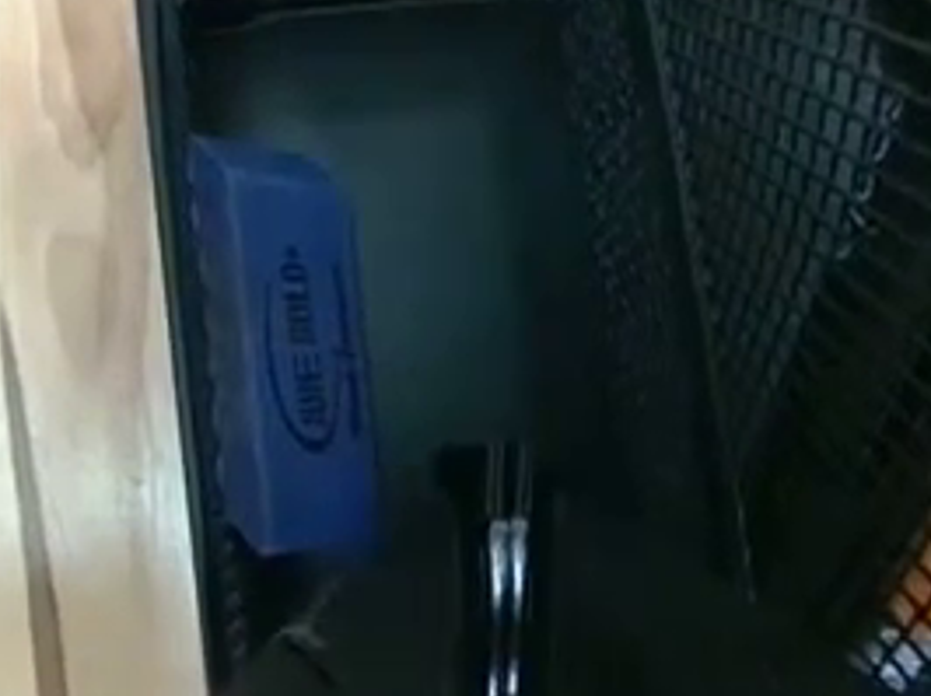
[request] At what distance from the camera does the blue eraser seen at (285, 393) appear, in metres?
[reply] 0.131 m
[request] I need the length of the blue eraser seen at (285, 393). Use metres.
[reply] 0.047 m
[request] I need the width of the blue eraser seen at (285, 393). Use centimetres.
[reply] 1.8 cm
